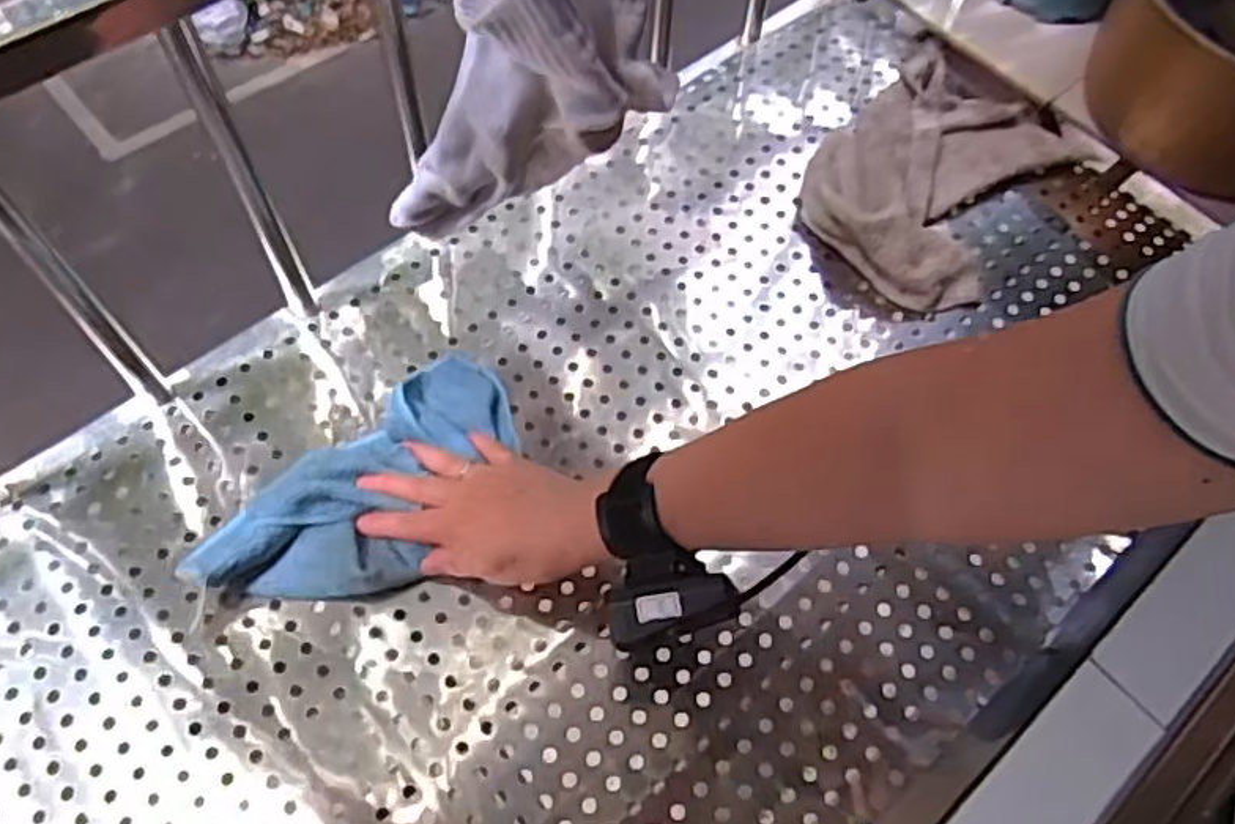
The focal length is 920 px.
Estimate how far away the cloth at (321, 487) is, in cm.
59.9
